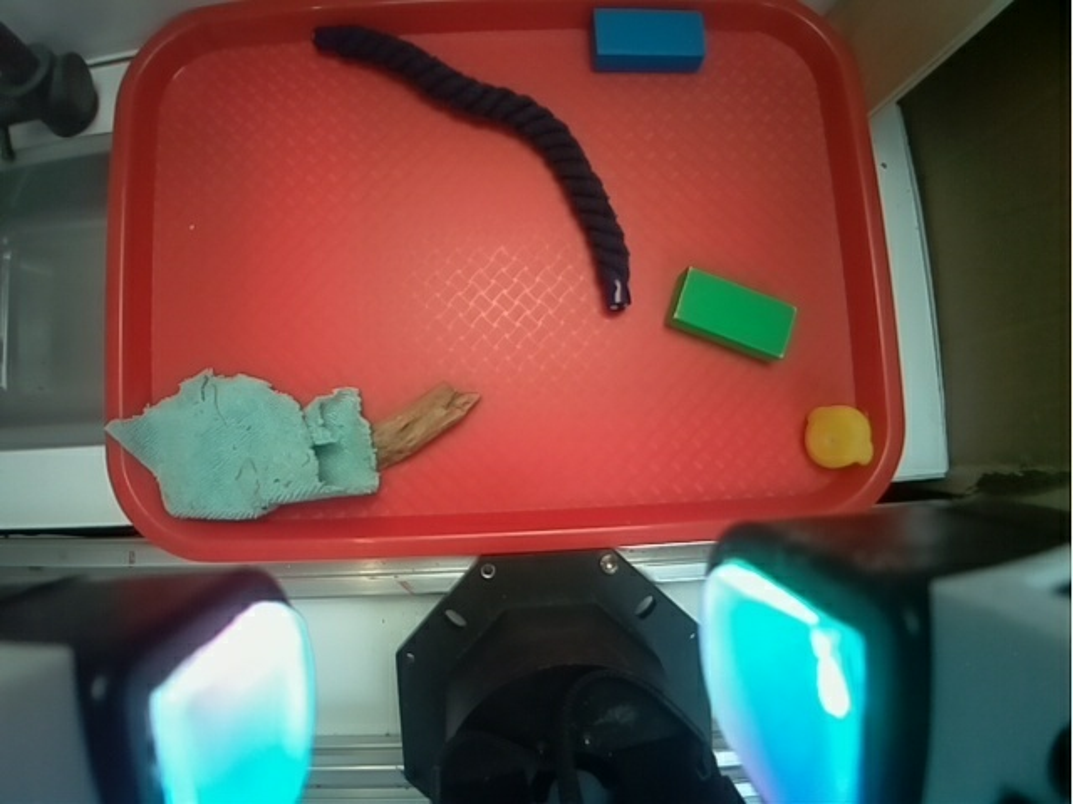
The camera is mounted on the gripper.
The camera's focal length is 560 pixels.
the green block distance from viewpoint:
30.0 cm
the green block measured width:
3.5 cm
the tray distance from lens:
30.9 cm
length of the green block:
6.8 cm
the green block at x=733, y=312 → the tray at x=337, y=220 length:
22.6 cm
